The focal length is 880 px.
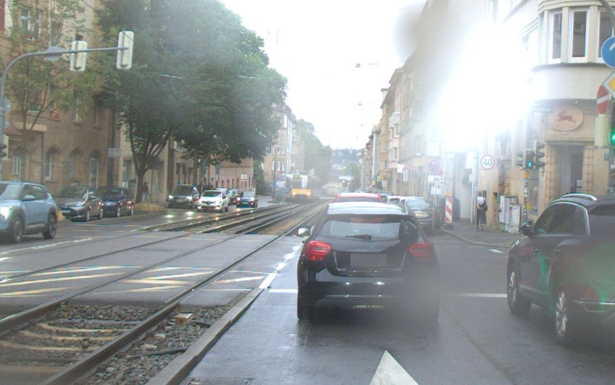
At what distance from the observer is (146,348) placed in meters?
9.34

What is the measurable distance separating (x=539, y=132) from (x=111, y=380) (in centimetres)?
2597

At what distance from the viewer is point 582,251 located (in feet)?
28.3

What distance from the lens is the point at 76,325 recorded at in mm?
11007

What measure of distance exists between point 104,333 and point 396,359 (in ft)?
12.4

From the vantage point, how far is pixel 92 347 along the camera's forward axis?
945cm

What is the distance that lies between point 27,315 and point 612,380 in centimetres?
660

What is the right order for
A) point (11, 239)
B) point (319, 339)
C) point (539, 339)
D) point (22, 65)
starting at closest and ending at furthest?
point (539, 339) → point (319, 339) → point (11, 239) → point (22, 65)

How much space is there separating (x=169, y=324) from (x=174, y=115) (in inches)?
1606

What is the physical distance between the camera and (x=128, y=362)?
856cm

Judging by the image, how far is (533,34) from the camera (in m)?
33.6

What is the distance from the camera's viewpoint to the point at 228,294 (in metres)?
12.9

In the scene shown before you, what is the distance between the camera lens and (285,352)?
865 cm

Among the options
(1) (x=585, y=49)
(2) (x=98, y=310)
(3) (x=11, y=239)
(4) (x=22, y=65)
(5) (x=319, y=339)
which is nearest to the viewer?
(5) (x=319, y=339)

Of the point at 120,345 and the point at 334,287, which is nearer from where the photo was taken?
the point at 120,345

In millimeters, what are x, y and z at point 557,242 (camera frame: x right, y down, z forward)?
(2528, 482, 8788)

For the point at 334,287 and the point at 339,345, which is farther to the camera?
the point at 334,287

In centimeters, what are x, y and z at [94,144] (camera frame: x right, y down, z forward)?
(-1329, -286, 5680)

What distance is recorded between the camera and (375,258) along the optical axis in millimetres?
10268

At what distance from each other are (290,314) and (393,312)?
1.21 meters

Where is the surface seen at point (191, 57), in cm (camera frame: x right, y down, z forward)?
(-676, -754, 5248)

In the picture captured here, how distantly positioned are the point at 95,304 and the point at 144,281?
2.40 metres

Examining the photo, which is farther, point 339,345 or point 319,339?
point 319,339
